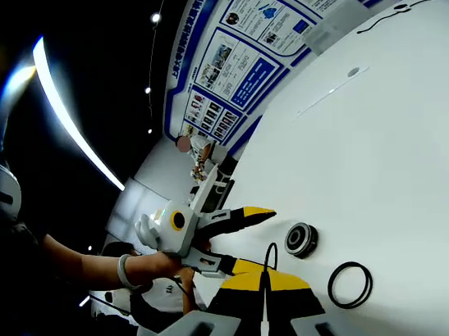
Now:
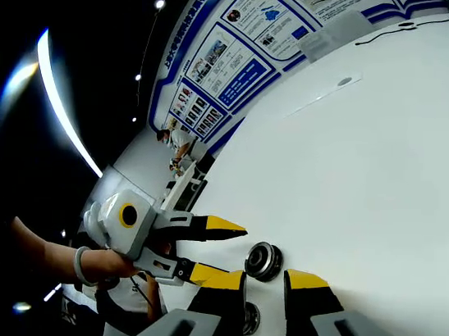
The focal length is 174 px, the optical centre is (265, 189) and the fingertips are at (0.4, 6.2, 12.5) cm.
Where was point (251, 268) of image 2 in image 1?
[290, 246]
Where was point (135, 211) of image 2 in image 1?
[183, 216]
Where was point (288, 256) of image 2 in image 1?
[324, 234]
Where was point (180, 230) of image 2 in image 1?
[222, 224]
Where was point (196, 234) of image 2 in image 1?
[236, 224]
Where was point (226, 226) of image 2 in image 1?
[260, 211]
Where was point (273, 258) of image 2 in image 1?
[310, 237]
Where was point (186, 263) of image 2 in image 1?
[229, 259]
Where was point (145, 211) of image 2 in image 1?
[190, 215]
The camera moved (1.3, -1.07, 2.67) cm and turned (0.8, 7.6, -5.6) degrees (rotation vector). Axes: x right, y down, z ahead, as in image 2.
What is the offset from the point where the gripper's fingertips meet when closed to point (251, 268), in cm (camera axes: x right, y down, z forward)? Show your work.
In image 1: (290, 246)
Lens distortion: too large to triangulate
Estimated depth ~ 17.0 cm
Right of the camera ~ -1.4 cm
Down from the camera ~ 8.3 cm
Offset = (right, down, depth) - fingertips = (-1.4, 8.3, 17.0) - (0.4, 6.2, 12.5) = (-1.8, 2.1, 4.5) cm
If I closed now, would that point be between the fingertips? no
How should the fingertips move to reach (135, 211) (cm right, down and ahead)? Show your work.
In image 1: (183, 216)
Lens distortion: too large to triangulate
Estimated depth ~ 15.5 cm
Right of the camera ~ -14.5 cm
Down from the camera ~ 2.5 cm
Offset = (right, down, depth) - fingertips = (-14.5, 2.5, 15.5) - (0.4, 6.2, 12.5) = (-14.9, -3.7, 3.0) cm
If I closed now, would that point be between the fingertips? no
